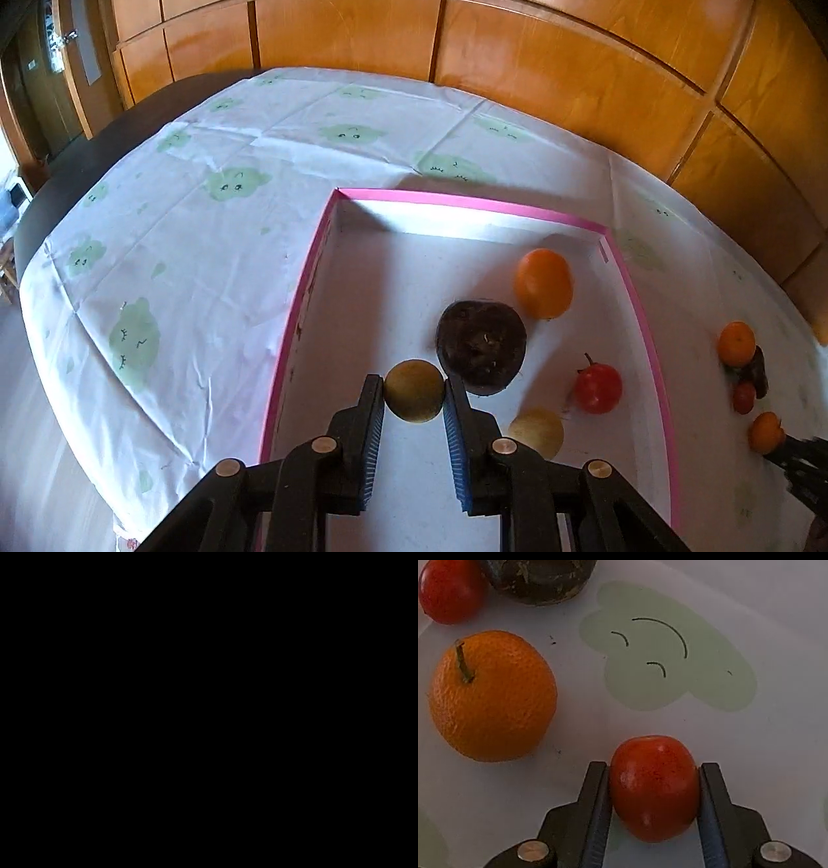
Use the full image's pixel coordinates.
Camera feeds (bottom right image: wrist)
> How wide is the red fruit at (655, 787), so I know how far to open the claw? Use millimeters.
~25 mm
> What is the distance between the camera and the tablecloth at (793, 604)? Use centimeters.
~15.4 cm
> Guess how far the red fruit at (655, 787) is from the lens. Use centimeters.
~10.4 cm
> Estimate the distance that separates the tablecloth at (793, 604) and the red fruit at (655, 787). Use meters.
~0.095 m
